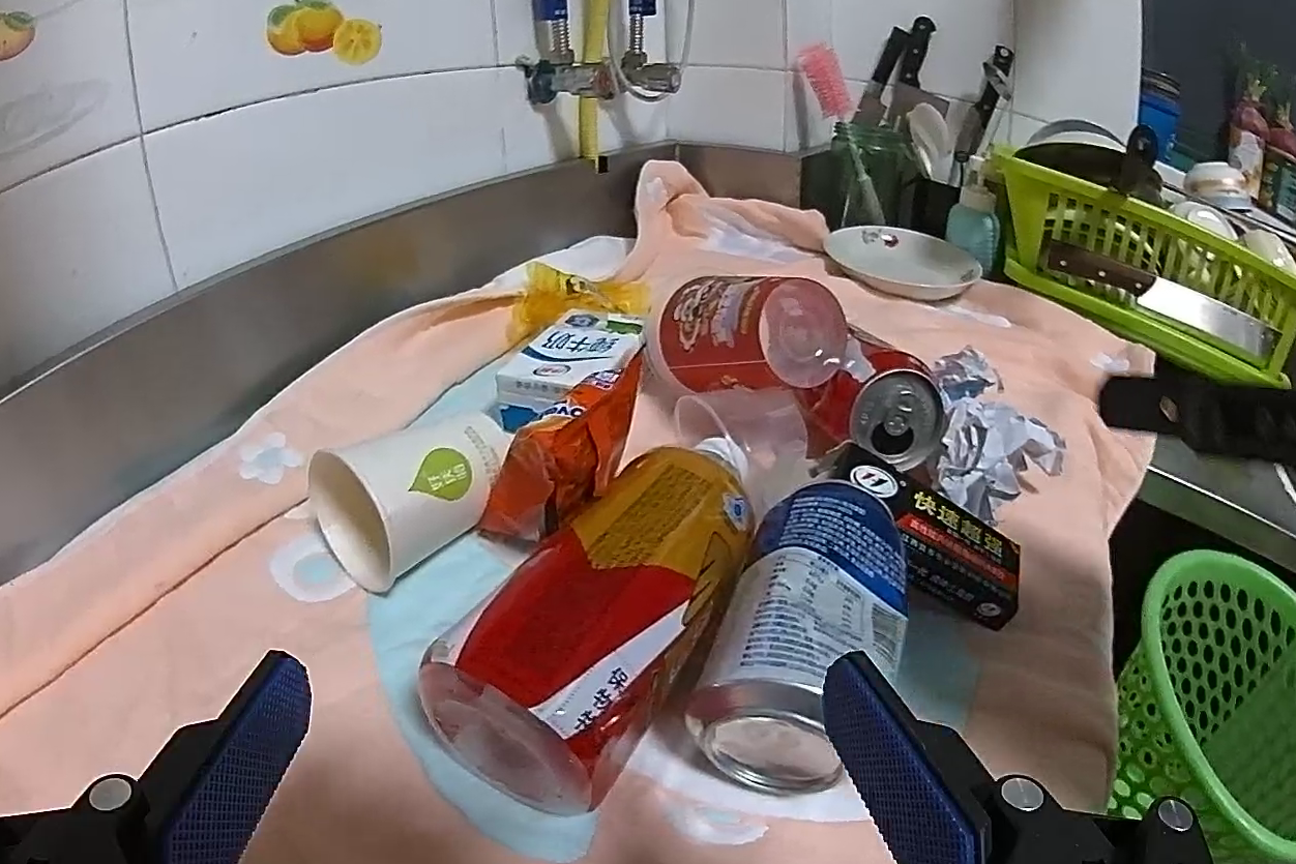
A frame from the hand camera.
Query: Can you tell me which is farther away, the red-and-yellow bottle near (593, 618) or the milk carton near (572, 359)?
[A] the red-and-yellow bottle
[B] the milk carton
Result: [B] the milk carton
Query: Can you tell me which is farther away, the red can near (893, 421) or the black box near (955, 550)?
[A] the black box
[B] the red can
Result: [B] the red can
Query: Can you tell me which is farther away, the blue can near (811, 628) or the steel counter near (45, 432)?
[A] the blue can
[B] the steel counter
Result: [B] the steel counter
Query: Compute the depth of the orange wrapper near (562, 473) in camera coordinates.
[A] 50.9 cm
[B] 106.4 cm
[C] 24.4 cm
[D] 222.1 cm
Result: [C] 24.4 cm
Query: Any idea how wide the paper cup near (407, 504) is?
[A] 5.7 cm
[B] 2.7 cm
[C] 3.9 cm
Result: [A] 5.7 cm
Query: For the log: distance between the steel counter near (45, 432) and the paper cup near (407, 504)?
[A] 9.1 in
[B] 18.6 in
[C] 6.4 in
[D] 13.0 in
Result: [A] 9.1 in
